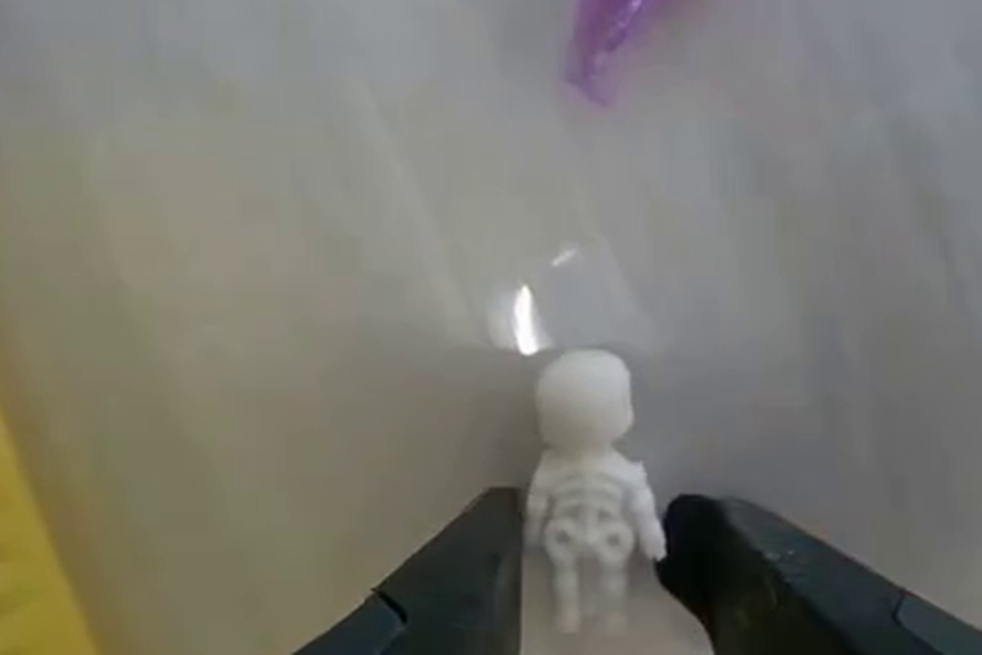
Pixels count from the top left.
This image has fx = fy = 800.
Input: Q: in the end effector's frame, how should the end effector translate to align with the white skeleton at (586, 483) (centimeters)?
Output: Move the gripper 0.7 cm to the left and 1.1 cm up.
